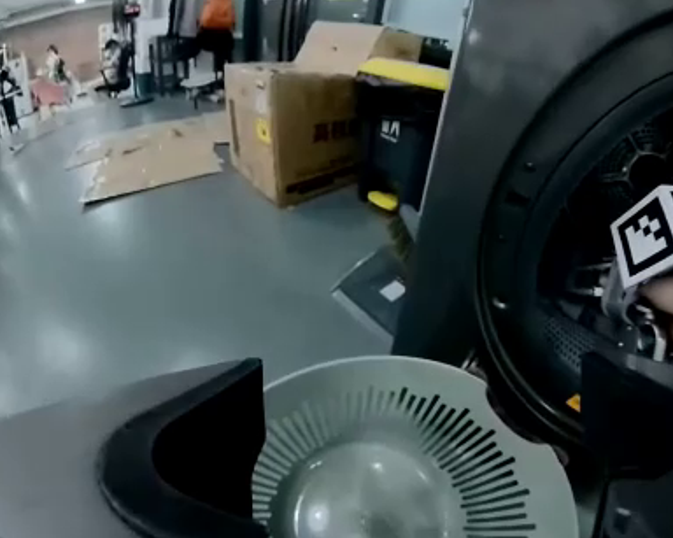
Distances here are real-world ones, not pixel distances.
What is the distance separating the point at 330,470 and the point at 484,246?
17.83 inches

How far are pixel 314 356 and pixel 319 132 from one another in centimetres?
75.6

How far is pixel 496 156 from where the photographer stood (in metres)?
0.17

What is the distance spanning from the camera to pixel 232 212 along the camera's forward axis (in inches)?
38.77

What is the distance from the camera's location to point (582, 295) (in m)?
0.22

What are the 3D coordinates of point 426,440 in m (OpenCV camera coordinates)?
(0.121, 0.268, 0.363)

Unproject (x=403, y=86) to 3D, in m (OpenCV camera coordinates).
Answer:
(0.164, -0.514, 0.626)

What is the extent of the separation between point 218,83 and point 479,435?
3.18 metres

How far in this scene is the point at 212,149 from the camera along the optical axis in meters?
1.42

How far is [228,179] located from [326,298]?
802mm

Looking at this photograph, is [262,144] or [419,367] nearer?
[419,367]

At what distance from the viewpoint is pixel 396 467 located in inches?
16.40

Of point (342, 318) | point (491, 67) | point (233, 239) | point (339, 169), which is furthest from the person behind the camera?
point (339, 169)

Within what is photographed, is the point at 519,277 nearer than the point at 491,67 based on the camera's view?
No

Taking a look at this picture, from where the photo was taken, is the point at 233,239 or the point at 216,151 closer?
the point at 233,239

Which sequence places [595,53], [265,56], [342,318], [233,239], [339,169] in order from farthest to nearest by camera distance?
[265,56] > [339,169] > [233,239] > [342,318] > [595,53]

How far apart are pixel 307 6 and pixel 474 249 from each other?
226.3 centimetres

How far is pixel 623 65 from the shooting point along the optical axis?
0.07 meters

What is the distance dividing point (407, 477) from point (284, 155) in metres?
0.94

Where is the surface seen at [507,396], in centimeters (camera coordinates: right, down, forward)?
(19.4, 16.5, 26.6)

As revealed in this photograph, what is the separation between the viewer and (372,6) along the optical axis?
3.522 ft

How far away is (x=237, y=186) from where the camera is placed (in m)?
1.12

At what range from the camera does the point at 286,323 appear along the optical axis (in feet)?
2.14
